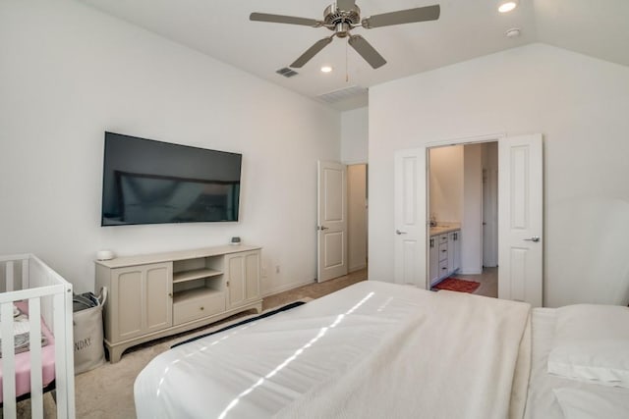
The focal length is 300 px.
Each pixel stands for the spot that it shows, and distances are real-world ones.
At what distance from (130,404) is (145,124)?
2.46m

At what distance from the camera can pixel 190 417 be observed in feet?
3.20

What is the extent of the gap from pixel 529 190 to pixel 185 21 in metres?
3.89

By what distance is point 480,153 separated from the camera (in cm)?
560

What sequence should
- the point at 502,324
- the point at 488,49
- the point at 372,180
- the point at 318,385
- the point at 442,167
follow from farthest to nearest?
the point at 442,167, the point at 372,180, the point at 488,49, the point at 502,324, the point at 318,385

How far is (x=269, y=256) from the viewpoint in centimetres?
429

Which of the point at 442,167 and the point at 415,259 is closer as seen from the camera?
the point at 415,259

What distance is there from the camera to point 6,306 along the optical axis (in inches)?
53.1

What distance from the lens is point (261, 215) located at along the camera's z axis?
4.18 m

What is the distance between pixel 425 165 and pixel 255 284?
2638mm

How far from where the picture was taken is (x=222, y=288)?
128 inches

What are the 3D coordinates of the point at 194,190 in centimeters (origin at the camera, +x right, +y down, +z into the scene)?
(-134, -21, 329)

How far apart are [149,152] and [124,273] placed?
1171 millimetres

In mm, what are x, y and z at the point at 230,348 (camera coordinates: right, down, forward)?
(-376, 625, 1322)

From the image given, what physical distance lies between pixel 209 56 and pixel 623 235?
178 inches

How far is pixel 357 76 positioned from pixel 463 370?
148 inches

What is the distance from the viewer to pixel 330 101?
502 centimetres

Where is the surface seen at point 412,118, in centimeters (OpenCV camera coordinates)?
(134, -125, 404)

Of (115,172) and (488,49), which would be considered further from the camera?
(488,49)

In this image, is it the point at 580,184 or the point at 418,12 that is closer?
the point at 418,12

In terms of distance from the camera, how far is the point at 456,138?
12.1 ft

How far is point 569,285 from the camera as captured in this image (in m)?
3.02

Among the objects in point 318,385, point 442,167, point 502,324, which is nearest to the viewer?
point 318,385
